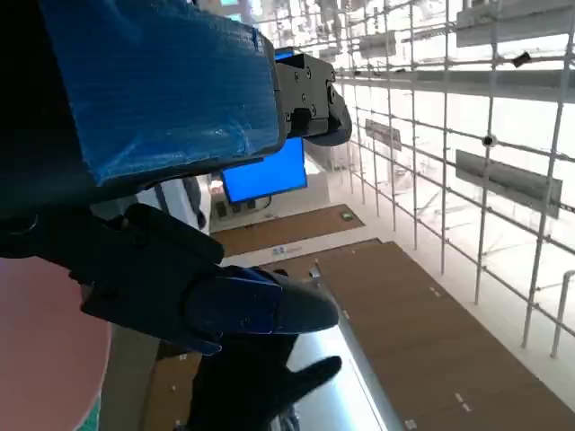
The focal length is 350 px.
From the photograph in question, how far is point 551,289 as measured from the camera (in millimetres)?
2515

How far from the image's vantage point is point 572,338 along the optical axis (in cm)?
236.2

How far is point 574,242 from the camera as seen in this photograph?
2335 millimetres

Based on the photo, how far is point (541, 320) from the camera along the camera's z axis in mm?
2510
